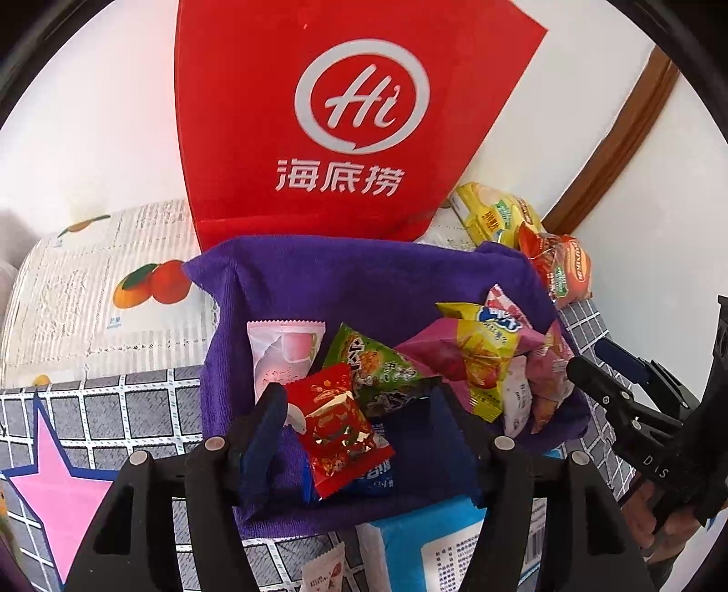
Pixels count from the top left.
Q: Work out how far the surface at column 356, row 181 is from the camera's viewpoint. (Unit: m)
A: 0.195 m
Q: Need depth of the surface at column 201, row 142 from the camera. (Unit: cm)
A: 12.7 cm
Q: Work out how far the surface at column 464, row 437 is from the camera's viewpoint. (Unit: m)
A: 0.077 m
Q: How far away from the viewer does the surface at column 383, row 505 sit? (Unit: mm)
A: 137 mm
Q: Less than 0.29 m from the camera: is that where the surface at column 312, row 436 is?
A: yes
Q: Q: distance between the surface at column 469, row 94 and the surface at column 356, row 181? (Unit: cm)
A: 11.1 cm
